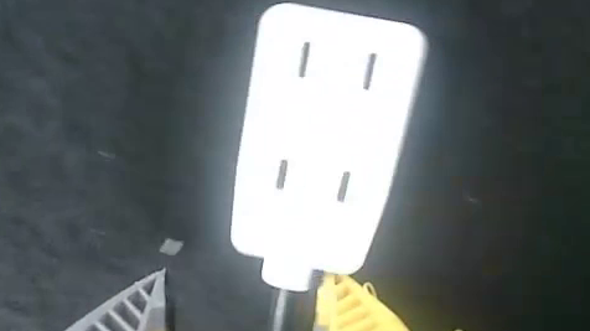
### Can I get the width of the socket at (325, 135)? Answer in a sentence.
The socket at (325, 135) measures 32 mm across.

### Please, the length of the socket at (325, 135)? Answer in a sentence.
The longest visible dimension of the socket at (325, 135) is 56 mm.

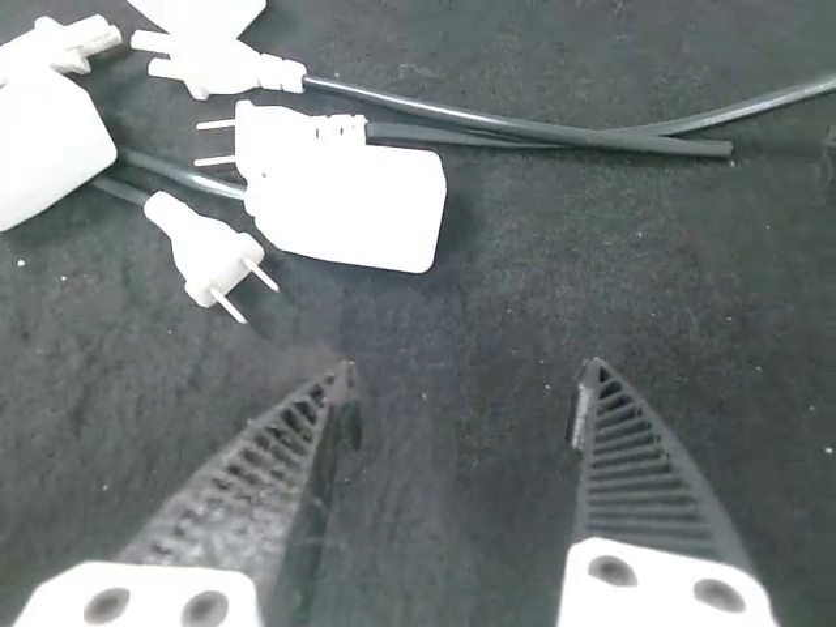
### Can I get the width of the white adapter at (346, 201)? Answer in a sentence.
The white adapter at (346, 201) measures 33 mm across.

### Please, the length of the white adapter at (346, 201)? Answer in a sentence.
The longest visible dimension of the white adapter at (346, 201) is 58 mm.

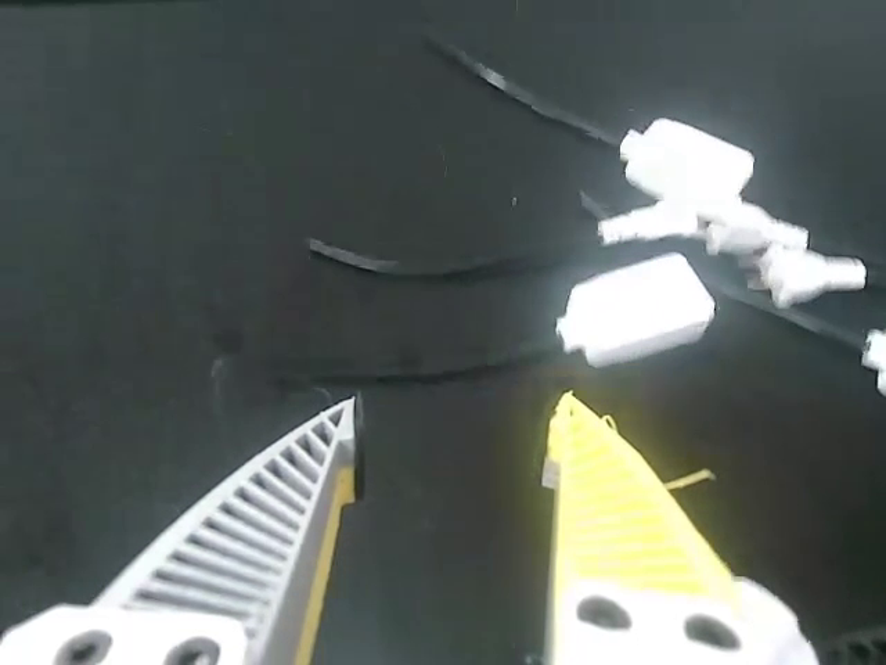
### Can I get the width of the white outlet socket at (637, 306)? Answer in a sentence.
The white outlet socket at (637, 306) measures 34 mm across.

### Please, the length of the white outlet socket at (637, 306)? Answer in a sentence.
The longest visible dimension of the white outlet socket at (637, 306) is 57 mm.

